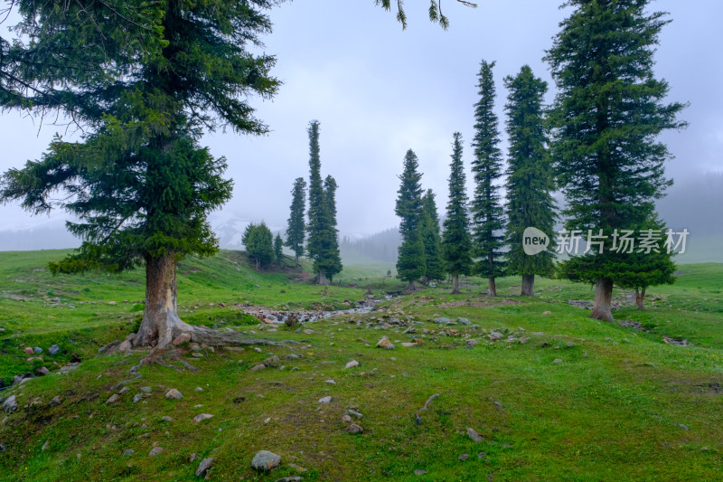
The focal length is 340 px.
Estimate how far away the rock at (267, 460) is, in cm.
458.2
